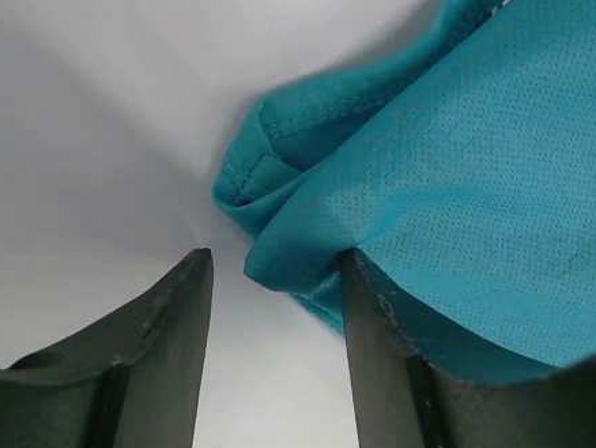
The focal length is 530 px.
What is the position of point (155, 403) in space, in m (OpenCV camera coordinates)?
(-0.023, 0.028, 0.084)

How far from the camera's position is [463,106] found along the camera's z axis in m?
0.132

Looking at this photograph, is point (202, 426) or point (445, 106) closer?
point (445, 106)

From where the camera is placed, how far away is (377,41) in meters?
0.141

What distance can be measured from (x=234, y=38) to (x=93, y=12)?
3.5 cm

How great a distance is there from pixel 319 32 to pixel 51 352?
10.0 cm

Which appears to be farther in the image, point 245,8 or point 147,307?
point 245,8

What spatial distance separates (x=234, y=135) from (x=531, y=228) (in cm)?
8.8

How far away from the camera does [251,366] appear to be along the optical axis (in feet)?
0.575

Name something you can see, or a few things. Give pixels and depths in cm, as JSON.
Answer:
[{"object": "teal shirt", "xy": [481, 183], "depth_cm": 14.2}]

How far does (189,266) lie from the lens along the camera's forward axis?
0.413ft

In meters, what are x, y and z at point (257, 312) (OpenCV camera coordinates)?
(-0.013, 0.027, 0.167)

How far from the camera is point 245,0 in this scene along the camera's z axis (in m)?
0.130

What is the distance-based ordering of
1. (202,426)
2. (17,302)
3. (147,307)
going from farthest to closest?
(202,426) → (17,302) → (147,307)

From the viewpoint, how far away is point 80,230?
146mm

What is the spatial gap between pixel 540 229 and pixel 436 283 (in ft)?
0.110

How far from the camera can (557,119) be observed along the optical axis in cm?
13.9

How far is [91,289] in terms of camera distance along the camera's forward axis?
0.502 feet
